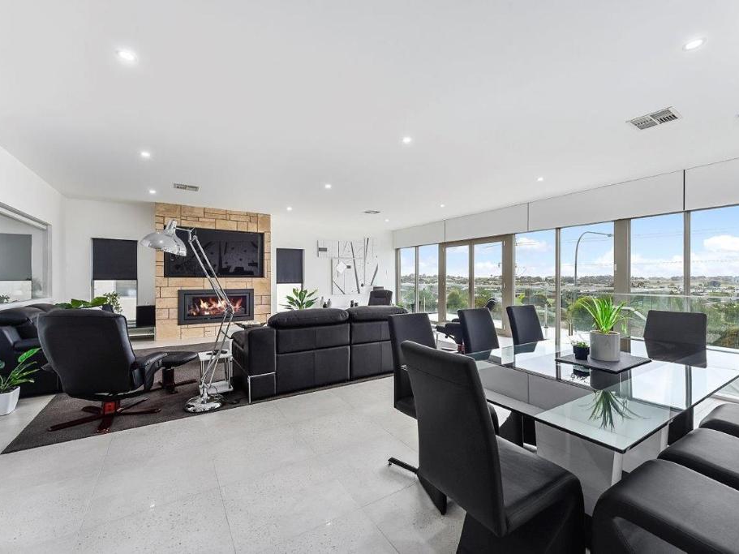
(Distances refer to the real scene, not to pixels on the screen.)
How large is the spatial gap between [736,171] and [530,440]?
13.5ft

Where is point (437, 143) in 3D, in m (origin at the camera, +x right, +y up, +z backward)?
(0.69, 1.34, -3.51)

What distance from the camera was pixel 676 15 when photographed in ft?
5.61

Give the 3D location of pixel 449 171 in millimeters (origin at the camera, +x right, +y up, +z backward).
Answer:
(1032, 1344, -4452)

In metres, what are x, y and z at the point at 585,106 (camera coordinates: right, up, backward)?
(1.69, 1.33, -2.68)

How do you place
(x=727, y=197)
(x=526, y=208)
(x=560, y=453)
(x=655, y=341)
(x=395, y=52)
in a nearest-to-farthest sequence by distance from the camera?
(x=560, y=453) < (x=395, y=52) < (x=655, y=341) < (x=727, y=197) < (x=526, y=208)

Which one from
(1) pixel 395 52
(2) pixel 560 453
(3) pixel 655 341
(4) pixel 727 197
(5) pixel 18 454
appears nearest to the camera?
(2) pixel 560 453

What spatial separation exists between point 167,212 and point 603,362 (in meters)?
7.21

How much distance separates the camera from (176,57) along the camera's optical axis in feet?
7.28

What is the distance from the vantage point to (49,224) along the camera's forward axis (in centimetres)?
542

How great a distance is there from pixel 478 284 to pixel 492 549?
6.60 metres

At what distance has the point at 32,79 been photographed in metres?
2.52

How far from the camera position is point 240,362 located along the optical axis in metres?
3.73

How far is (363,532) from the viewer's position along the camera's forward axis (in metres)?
1.69

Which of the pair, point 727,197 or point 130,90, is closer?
point 130,90

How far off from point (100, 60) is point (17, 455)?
267 cm

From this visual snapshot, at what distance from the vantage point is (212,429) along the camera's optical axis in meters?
2.85

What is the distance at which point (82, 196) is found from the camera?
6257mm

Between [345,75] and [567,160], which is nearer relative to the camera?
[345,75]

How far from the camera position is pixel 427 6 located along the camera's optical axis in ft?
5.68

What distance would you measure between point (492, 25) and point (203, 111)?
230 centimetres

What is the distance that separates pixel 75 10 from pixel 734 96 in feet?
13.8

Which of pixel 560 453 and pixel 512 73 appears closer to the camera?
pixel 560 453
